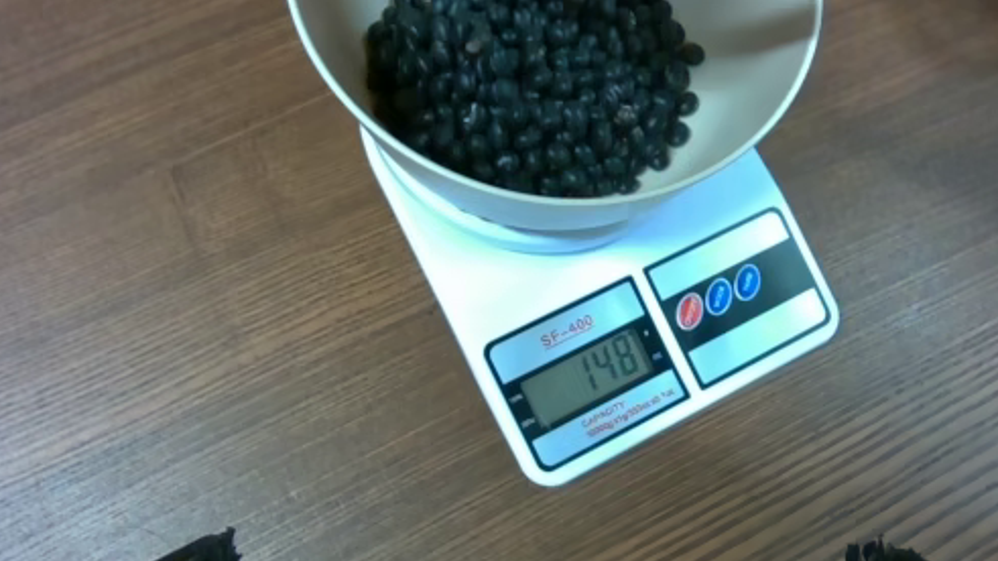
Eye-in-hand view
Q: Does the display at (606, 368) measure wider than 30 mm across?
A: No
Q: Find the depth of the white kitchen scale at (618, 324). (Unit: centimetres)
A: 26.8 cm
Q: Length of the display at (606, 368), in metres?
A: 0.051 m
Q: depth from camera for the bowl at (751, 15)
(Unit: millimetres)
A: 244 mm
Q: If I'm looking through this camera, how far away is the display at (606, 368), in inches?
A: 10.5 in
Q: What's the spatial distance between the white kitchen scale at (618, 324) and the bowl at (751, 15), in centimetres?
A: 12.6 cm
